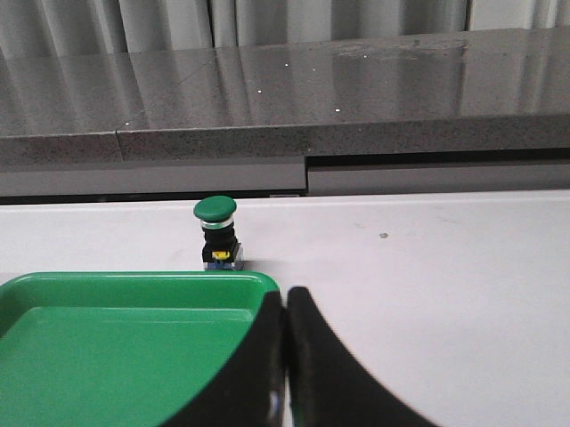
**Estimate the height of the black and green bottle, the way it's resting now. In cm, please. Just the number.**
7.7

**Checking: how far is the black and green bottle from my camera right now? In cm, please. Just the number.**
39.3

